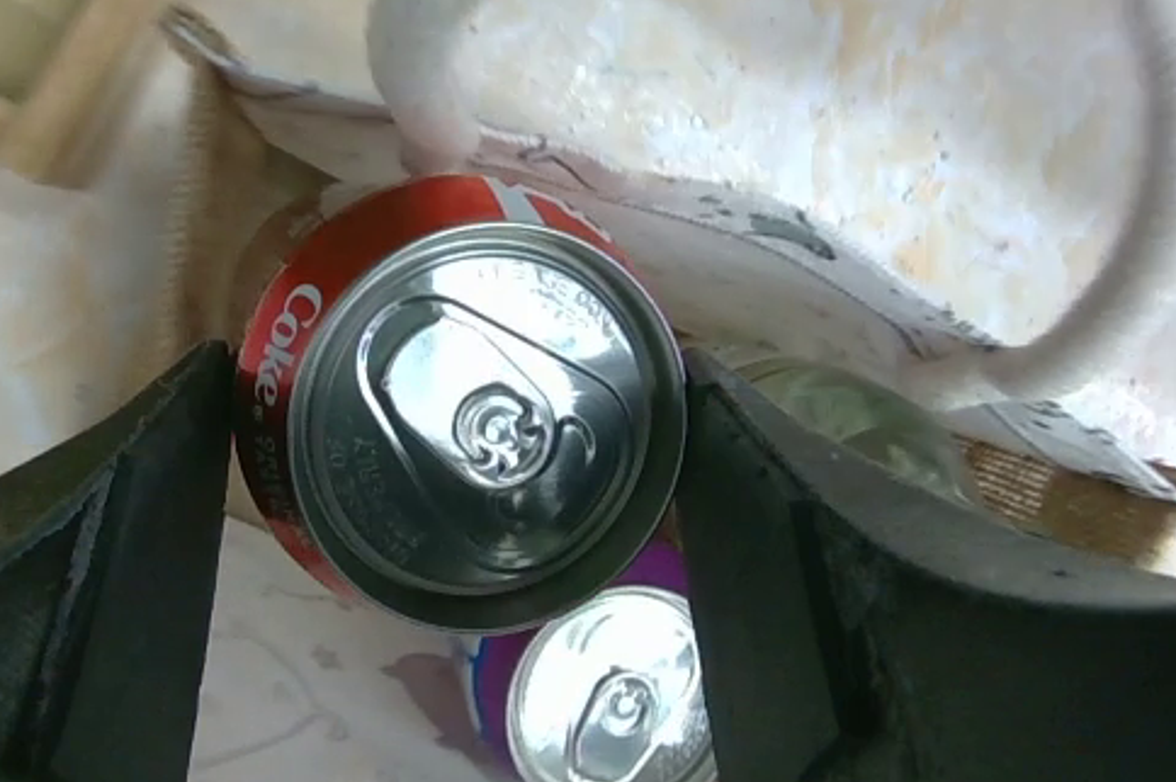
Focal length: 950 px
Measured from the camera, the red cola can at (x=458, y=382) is 0.122m away.
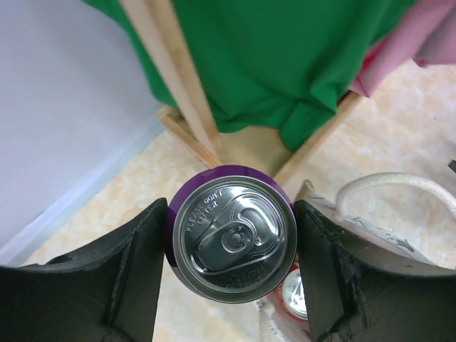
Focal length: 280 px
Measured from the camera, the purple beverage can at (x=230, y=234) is 0.120m away.
